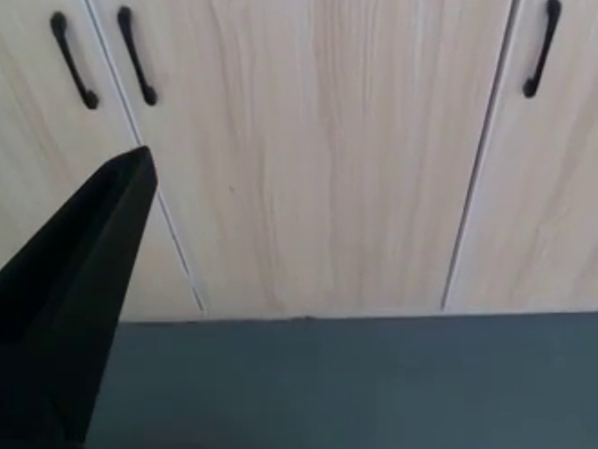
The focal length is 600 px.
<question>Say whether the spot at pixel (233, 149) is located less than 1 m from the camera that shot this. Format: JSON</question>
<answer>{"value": true}</answer>
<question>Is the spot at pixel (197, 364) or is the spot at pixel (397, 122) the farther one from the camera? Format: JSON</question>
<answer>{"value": "spot at pixel (197, 364)"}</answer>
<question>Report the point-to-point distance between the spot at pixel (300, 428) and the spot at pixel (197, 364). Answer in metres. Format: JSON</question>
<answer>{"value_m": 0.224}</answer>
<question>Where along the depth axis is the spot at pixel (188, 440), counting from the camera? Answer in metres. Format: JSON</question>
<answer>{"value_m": 1.073}</answer>
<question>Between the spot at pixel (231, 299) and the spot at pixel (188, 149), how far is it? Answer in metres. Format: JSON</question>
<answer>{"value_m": 0.414}</answer>
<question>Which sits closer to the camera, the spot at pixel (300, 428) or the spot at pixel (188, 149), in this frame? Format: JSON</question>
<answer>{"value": "spot at pixel (188, 149)"}</answer>
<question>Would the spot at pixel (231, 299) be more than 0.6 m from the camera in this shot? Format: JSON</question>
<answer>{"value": true}</answer>
